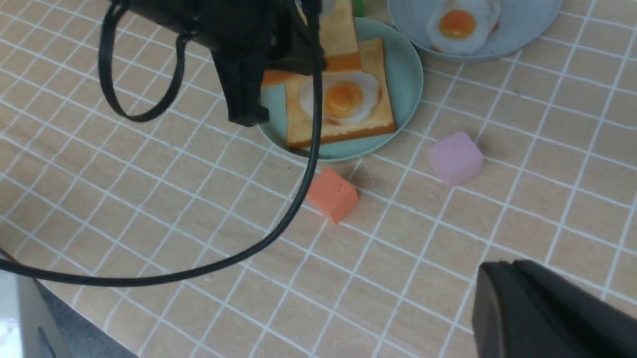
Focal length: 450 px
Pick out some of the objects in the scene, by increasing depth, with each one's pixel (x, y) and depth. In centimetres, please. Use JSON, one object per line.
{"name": "pink cube", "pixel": [455, 159], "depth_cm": 40.4}
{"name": "orange cube", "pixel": [330, 194], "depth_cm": 41.4}
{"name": "bread slice", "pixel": [381, 121], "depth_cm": 45.3}
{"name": "fried egg", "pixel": [350, 98], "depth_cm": 46.1}
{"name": "green plate", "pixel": [404, 70], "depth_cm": 48.8}
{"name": "fried egg", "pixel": [458, 27], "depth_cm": 49.2}

